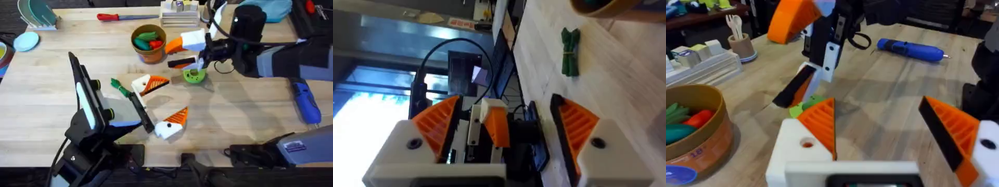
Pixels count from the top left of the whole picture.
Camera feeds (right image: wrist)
Length of the blue screwdriver at [910, 50] (longest side)? Answer in cm. Round it. -> 23
In the real world, how wide is the blue screwdriver at [910, 50]? Answer in cm. Round it. -> 4
How far off is the white holder at [712, 67] from whoever took this picture? Answer in cm. Round it. -> 48
